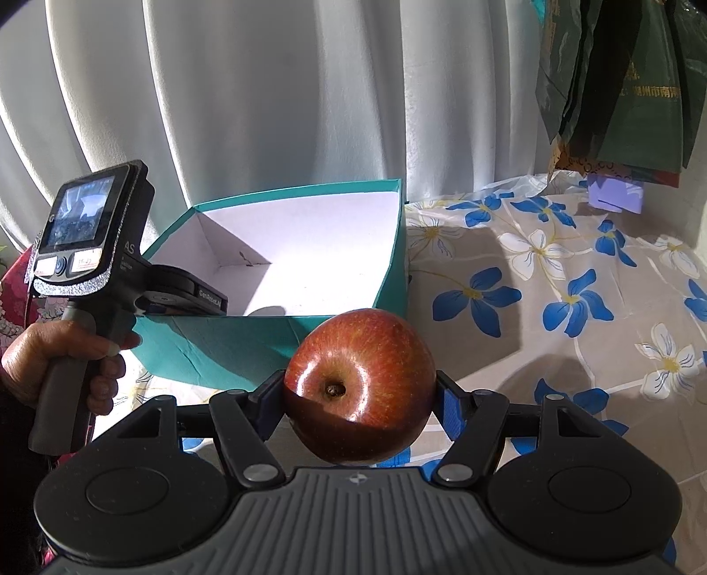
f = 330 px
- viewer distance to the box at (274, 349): 8.8 in
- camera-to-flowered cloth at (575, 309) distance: 11.4 in
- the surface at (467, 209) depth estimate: 18.3 in
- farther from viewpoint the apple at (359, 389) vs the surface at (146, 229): The surface at (146, 229)
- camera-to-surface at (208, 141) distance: 15.1 in
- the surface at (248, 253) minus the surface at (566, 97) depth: 7.8 in
